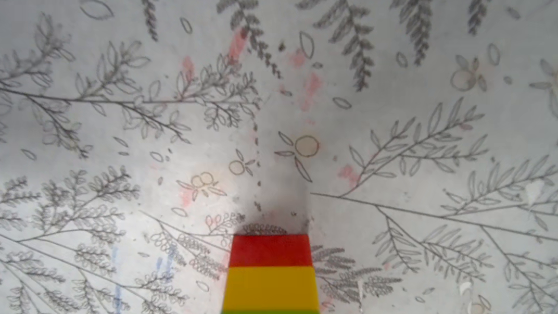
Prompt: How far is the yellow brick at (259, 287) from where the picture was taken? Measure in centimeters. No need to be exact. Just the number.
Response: 12

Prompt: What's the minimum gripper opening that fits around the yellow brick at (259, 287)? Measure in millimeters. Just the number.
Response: 15

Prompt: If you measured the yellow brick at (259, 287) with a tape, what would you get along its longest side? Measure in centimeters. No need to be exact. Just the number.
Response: 3

